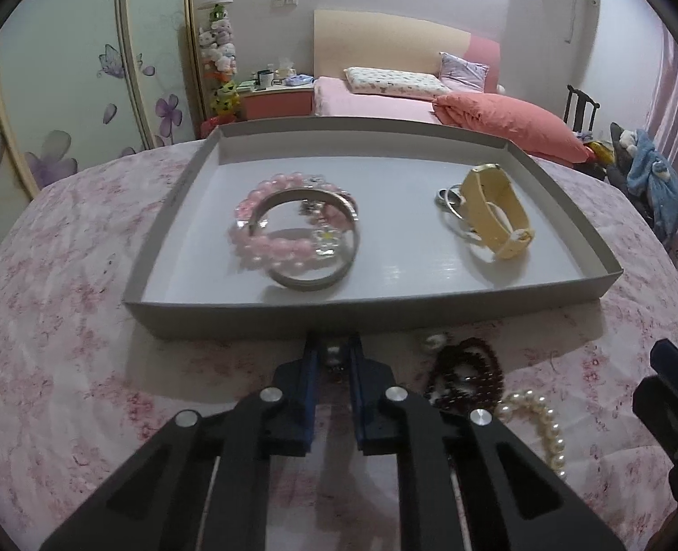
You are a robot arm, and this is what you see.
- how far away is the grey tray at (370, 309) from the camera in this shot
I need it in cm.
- It's roughly 10.9 centimetres from the lens.
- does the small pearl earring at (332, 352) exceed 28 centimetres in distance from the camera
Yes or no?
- No.
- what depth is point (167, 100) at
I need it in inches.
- Point (167, 100) sits about 45.4 inches away.
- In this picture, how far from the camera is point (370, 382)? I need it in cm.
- About 8.7 centimetres from the camera.
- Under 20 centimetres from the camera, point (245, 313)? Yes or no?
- Yes.
